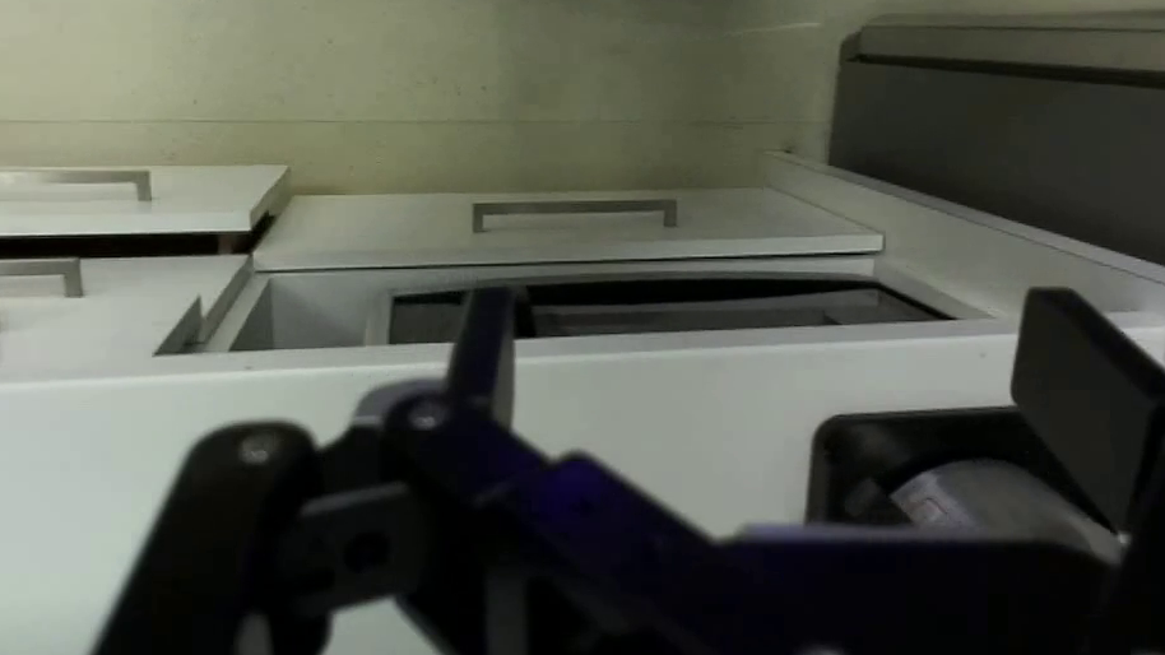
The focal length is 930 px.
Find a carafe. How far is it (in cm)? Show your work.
Position in the image: (994, 502)
Edges: (904, 484), (1092, 518)
Size in the image = sqrt((1092 - 904)^2 + (518 - 484)^2) = 191 px
Actual size: about 11.4 cm
Distance from the camera = focal length * actual size / size in the image = 930 * 11.4 / 191 = 55.5 cm
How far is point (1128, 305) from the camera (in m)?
0.697
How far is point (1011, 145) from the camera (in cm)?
106.1
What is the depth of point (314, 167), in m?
1.400
